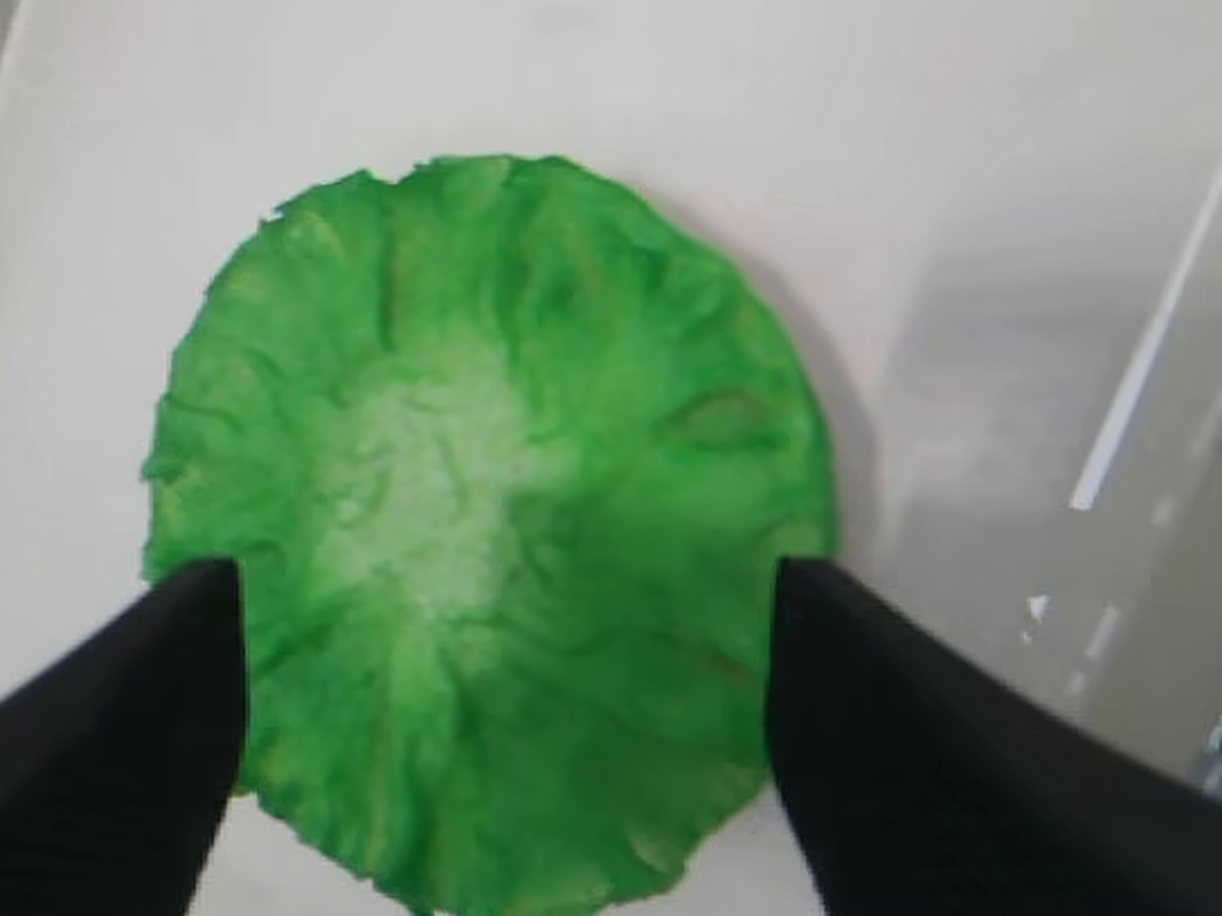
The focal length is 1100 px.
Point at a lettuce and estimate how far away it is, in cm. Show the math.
Position in the image: (493, 433)
Edge pixels: (377, 884), (585, 171)
Size in pixels = √((585 − 377)² + (884 − 171)²) = 743 px
Physical size ≈ 11.7 cm
Distance from the camera = focal length × physical size / size in pixels = 1100 × 11.7 / 743 = 17.3 cm
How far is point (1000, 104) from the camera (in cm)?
17.1
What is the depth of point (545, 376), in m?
0.173
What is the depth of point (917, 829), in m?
0.085
